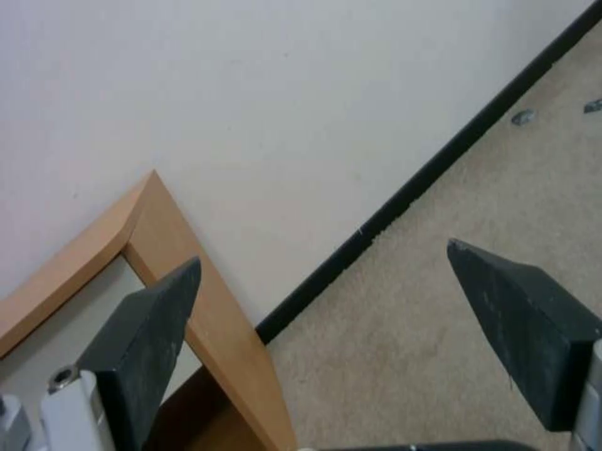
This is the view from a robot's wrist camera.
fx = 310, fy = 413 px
From where this photo was taken, how far away is the point at (518, 235)?
Approx. 26.6 in
Tell me how far into the scene the point at (100, 347) sits, measured from the camera.
Approx. 3.2 in
what is the distance from camera to the point at (500, 156) minus the distance to the point at (481, 275)
Approx. 30.7 in
Given the point at (596, 352) and the point at (226, 421), return the one farther from the camera.
The point at (226, 421)
Camera distance of the point at (35, 48)?
Approx. 22.0 in
The point at (35, 48) is how far from the point at (518, 235)?
Approx. 40.1 in
Measure how far the point at (481, 275) and the point at (226, 421) are from each other.
Approx. 26.1 in
